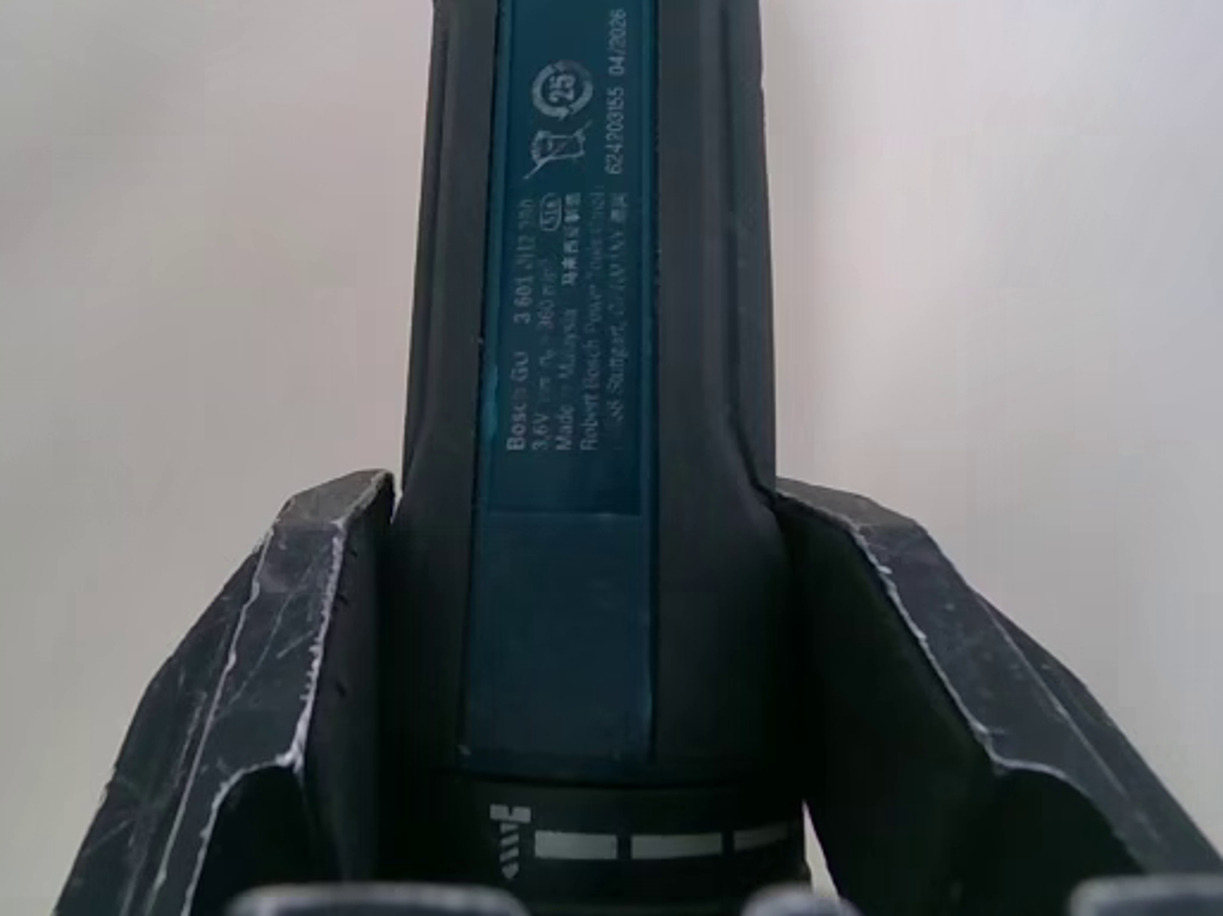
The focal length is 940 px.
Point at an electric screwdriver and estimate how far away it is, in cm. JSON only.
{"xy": [591, 700], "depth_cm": 7.0}
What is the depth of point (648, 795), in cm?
6.8
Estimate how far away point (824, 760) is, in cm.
7.4
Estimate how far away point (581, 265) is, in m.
0.079
